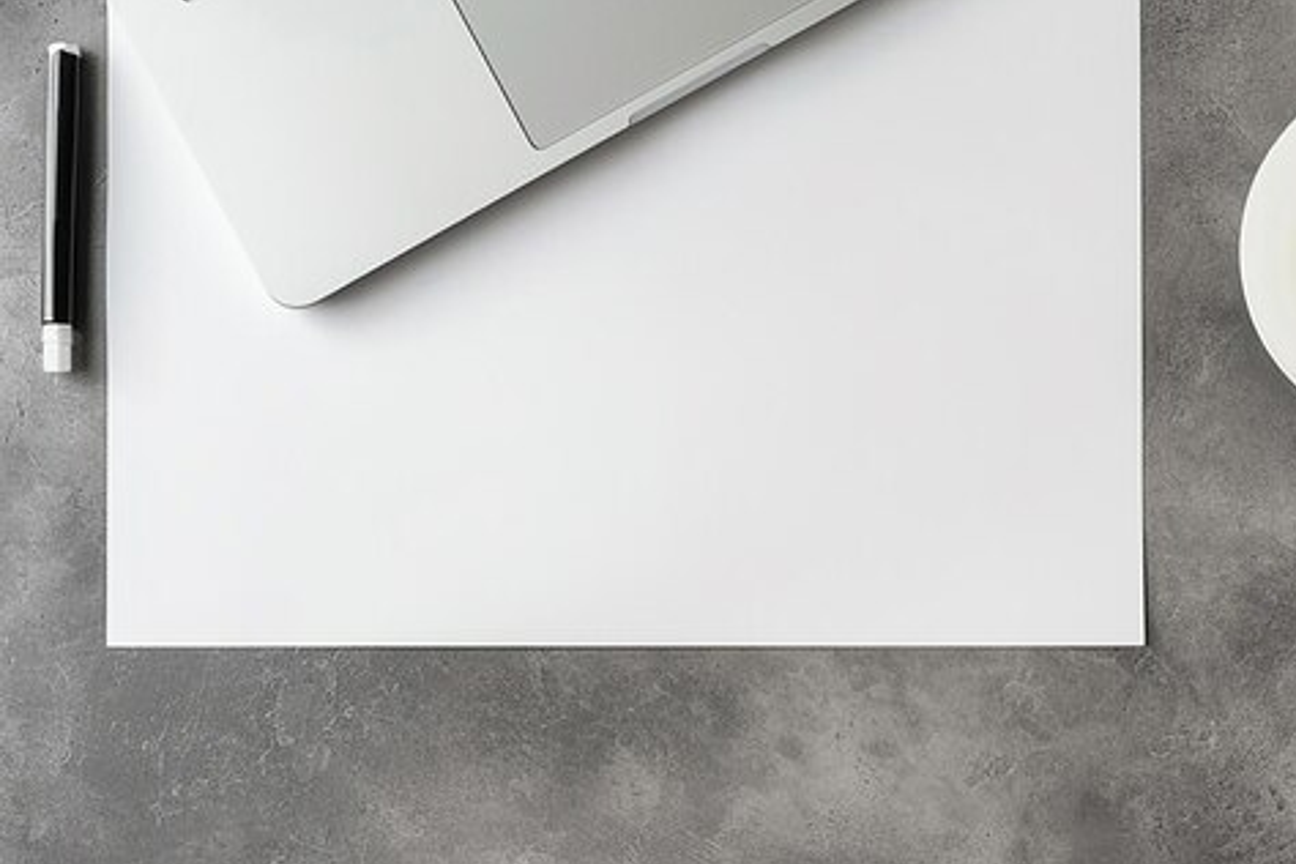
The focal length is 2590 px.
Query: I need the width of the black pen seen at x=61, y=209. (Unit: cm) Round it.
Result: 1cm.
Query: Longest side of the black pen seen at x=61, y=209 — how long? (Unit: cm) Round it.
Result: 10cm.
